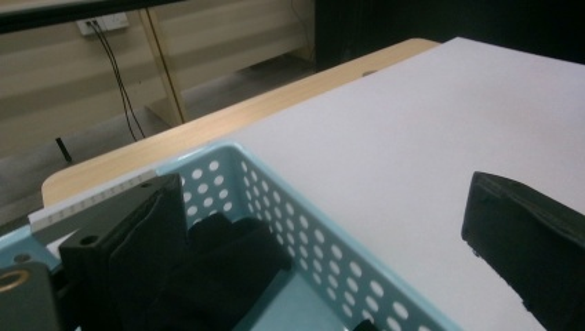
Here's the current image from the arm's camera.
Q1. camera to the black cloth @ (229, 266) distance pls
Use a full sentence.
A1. Seen from the camera, the black cloth @ (229, 266) lies at a depth of 22.7 cm.

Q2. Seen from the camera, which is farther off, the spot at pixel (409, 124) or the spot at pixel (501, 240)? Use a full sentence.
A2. Comparing the spot at pixel (501, 240) and the spot at pixel (409, 124), the more distant object is the spot at pixel (409, 124).

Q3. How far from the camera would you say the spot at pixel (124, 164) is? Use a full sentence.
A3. The spot at pixel (124, 164) lies at roughly 38.9 cm from the camera.

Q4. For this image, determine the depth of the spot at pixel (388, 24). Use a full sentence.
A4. The spot at pixel (388, 24) sits 132.4 cm from the camera.

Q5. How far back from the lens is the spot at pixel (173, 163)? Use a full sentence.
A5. The camera sees the spot at pixel (173, 163) at a depth of 22.5 cm.

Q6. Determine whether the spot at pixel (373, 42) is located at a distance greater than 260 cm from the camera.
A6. nope

